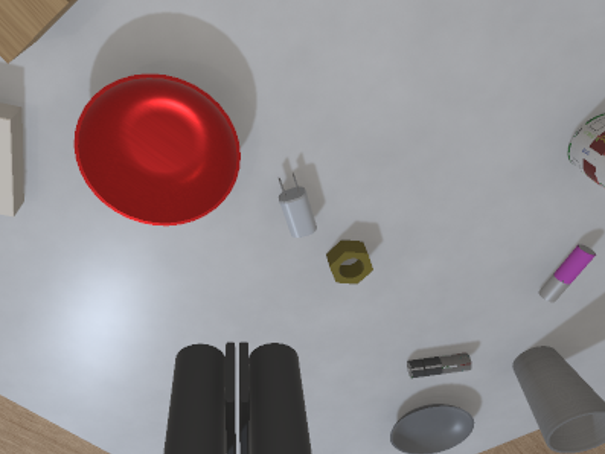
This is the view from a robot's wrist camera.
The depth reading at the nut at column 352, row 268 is 49 centimeters.
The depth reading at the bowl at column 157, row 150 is 40 centimeters.
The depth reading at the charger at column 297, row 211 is 43 centimeters.
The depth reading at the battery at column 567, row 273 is 52 centimeters.
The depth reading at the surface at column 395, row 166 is 44 centimeters.
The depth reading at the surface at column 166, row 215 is 41 centimeters.
